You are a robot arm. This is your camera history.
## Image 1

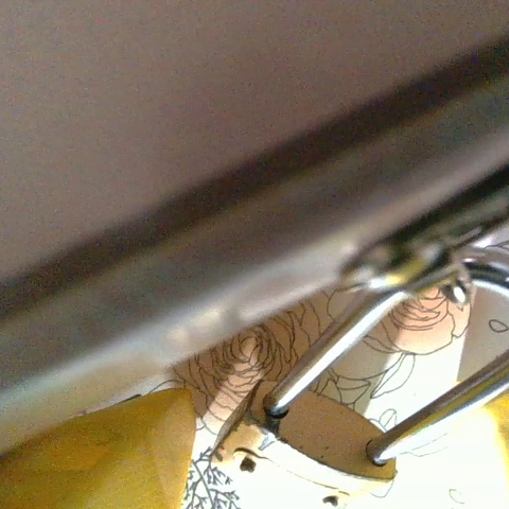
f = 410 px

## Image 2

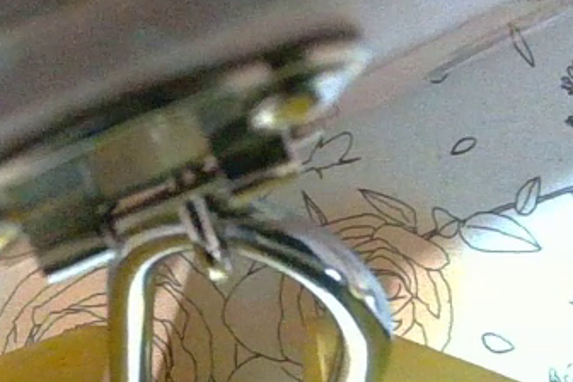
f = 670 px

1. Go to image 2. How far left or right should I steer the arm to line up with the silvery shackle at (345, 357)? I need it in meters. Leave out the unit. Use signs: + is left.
-0.013
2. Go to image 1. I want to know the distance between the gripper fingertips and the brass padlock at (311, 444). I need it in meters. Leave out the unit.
0.010
